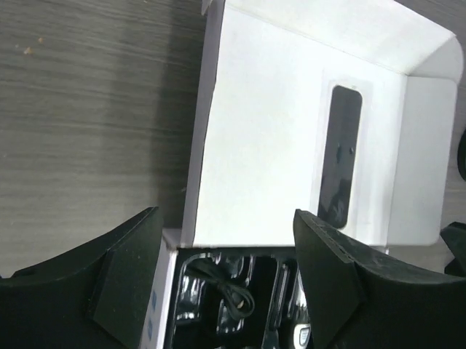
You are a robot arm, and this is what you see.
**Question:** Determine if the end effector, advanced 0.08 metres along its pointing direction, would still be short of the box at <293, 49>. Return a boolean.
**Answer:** true

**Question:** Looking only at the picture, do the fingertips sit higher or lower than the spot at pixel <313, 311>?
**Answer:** In the picture, the fingertips appear higher than the spot at pixel <313, 311>.

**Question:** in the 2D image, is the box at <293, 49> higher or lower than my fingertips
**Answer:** In the 2D image, the box at <293, 49> appears higher than the fingertips.

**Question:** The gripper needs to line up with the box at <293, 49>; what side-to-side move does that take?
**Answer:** Best guess: 0.061 metres to the right.

